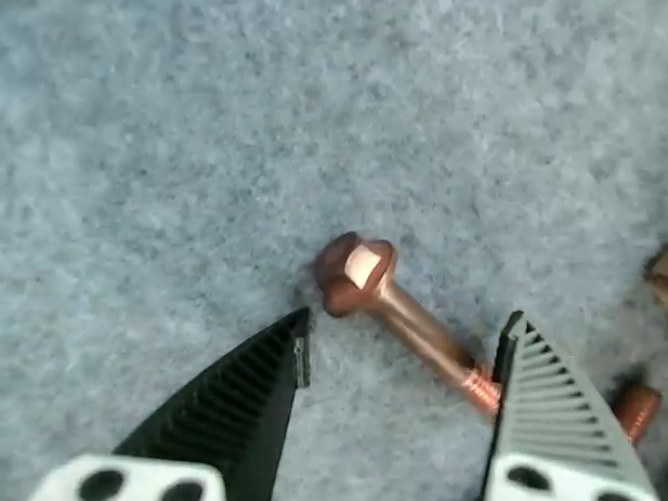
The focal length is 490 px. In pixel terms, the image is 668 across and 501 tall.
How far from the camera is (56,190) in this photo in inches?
4.00

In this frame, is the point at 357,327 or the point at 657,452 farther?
the point at 657,452

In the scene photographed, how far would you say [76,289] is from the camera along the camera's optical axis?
0.107m

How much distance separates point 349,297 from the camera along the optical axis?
10.8 cm

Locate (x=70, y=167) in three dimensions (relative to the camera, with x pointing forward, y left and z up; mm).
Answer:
(101, 54, 17)

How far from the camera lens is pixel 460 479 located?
0.136 metres

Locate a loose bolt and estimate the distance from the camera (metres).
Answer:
(361, 275), 0.106 metres

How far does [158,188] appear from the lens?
0.105 m

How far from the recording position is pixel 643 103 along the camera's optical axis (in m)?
0.117

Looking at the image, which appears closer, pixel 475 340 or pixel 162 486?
pixel 162 486

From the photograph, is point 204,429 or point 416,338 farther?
point 416,338

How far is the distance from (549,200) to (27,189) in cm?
11.7

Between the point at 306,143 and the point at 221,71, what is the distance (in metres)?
0.023

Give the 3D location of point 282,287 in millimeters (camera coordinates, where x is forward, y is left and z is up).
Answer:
(114, 12, -9)

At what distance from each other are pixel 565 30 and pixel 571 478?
0.305 ft

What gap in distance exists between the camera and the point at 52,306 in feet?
0.351

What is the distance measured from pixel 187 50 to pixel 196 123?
0.047ft

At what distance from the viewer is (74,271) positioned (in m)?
0.106
